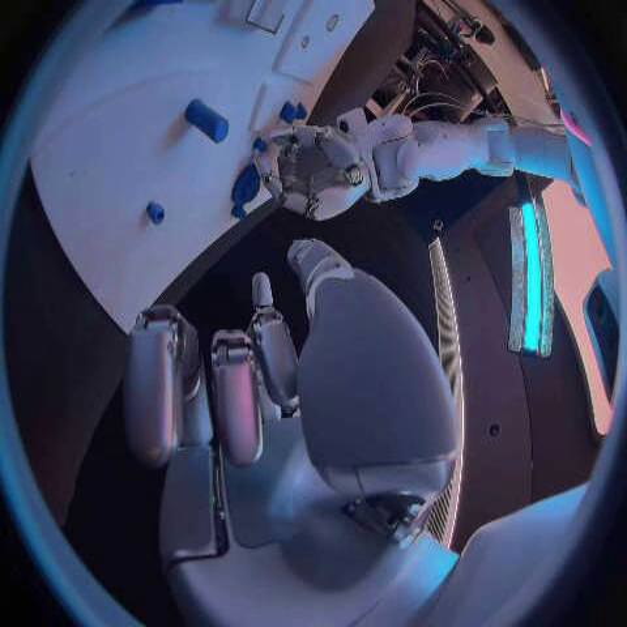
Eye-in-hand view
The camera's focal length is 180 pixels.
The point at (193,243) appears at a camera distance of 0.228 metres.
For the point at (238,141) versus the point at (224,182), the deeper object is the point at (224,182).
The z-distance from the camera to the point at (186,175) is 0.135 metres.
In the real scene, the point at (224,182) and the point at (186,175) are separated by 0.077 metres, point to point.
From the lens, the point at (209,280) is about 0.349 metres away.
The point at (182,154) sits 0.112 metres from the camera.
